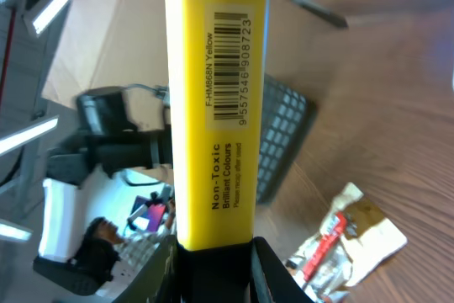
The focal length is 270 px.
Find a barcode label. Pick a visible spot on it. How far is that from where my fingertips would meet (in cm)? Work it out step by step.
Where the fingertips would meet: pixel (218, 250), depth ≈ 9.5 cm
Barcode label: pixel (228, 39), depth ≈ 6.8 cm
Ahead = object depth − fingertip depth = 6.8 − 9.5 = -2.7 cm
Right of the fingertips ≈ 0.2 cm
Down from the fingertips ≈ -6.3 cm
Straight-line distance = √(ahead² + right² + down²) = √((-2.7)² + 0.2² + (-6.3)²) = 6.9 cm
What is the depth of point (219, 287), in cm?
8.5
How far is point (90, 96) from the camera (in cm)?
37.4
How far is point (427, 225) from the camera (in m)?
0.34
